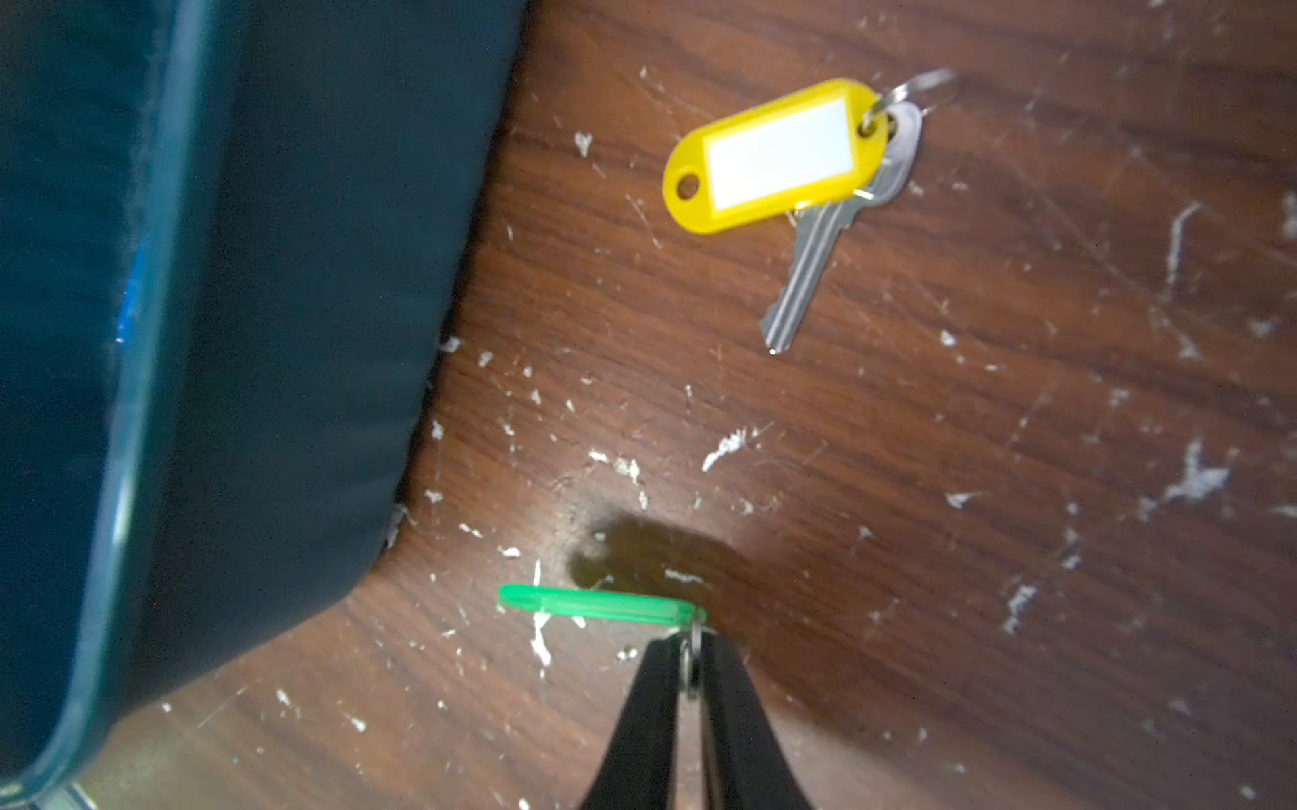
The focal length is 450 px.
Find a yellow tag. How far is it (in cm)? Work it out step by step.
Position in the image: (785, 156)
Opposite edges: (756, 107), (793, 209)
Apparent span = √((793 - 756)² + (209 - 107)²) = 109 px
Physical span ≈ 2.2 cm
Depth = focal length × physical span / apparent span = 450 × 2.2 / 109 = 9.1 cm
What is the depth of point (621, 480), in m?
0.116
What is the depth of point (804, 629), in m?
0.104
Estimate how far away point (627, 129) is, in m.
0.112
